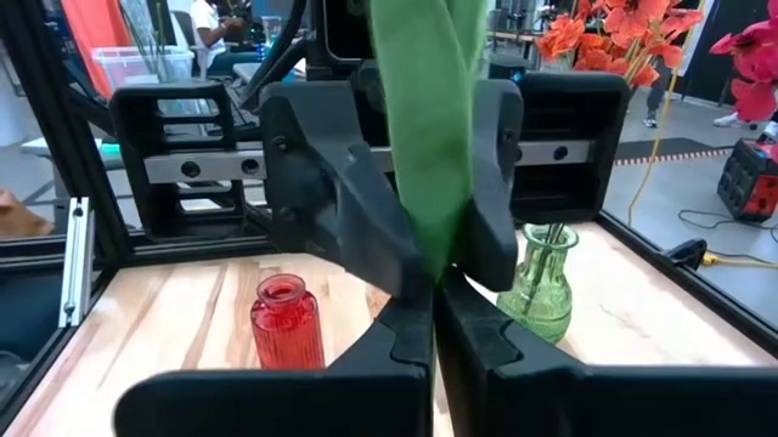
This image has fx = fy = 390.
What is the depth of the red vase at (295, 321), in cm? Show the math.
Actual span: about 4.9 cm
Edge pixels: (253, 327), (319, 318)
Apparent span = sqrt((319 - 253)^2 + (327 - 318)^2) = 67 px
Depth = focal length * actual span / apparent span = 390 * 4.9 / 67 = 28.5 cm
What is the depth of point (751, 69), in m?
0.178
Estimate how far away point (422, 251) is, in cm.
10.8
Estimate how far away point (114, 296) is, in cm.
48.4
